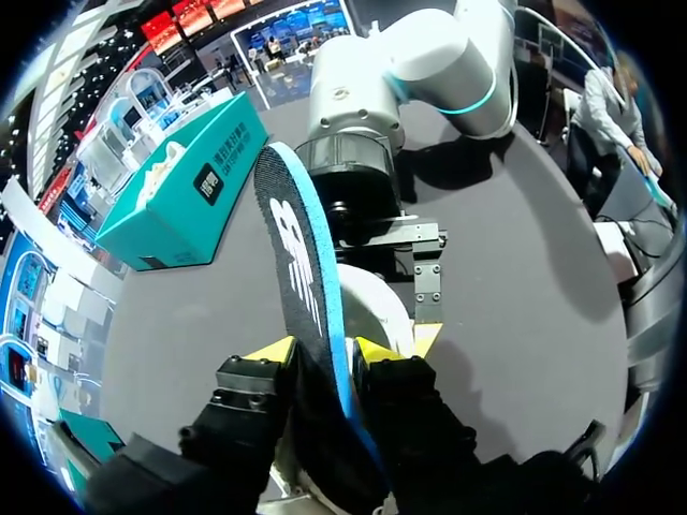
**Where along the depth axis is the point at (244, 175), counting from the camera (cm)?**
40.3

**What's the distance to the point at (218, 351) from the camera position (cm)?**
23.6

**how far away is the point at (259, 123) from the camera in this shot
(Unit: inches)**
17.6

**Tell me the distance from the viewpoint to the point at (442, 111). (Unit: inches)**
7.9

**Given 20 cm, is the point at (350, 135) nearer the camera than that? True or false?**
true

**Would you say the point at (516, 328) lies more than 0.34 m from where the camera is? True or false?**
false

